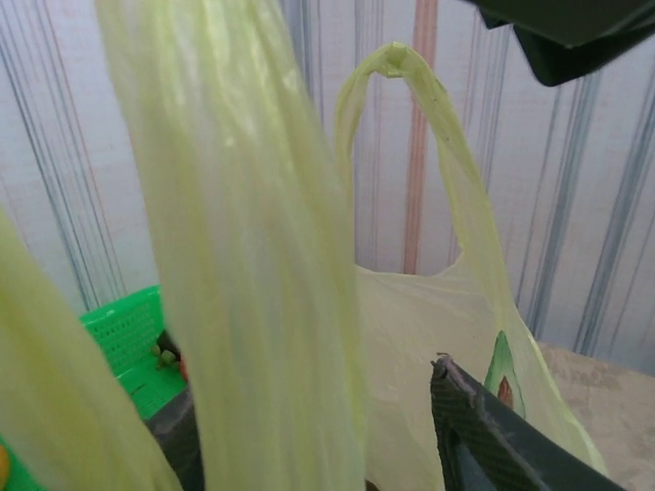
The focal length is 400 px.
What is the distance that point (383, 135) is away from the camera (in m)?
0.693

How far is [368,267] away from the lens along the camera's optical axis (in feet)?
2.654

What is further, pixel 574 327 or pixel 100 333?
pixel 574 327

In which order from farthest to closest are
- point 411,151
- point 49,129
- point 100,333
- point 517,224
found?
point 411,151 → point 517,224 → point 100,333 → point 49,129

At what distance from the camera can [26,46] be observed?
1.425ft

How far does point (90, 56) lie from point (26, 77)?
0.259 ft

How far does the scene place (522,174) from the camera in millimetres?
586

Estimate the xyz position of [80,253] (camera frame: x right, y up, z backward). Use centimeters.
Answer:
(-32.3, -1.4, -52.5)

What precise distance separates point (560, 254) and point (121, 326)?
642 mm

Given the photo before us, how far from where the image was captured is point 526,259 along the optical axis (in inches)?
24.55

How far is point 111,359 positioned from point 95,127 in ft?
1.012

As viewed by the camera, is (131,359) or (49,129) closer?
(49,129)

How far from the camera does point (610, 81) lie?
0.493m

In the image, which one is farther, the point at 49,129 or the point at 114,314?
the point at 114,314

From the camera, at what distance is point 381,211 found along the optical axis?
2.451 ft

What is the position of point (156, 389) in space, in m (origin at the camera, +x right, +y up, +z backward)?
(-0.220, -0.193, -0.522)

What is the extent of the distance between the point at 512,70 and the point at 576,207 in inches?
8.38

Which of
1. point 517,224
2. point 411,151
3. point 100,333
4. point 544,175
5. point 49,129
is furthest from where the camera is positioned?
point 411,151

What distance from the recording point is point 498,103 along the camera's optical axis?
57.3cm

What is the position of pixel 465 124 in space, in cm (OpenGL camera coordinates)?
(21.8, 18.2, -61.1)

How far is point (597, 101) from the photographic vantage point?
50.7 centimetres

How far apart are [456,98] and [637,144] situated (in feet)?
0.786

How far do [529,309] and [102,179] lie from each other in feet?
2.200
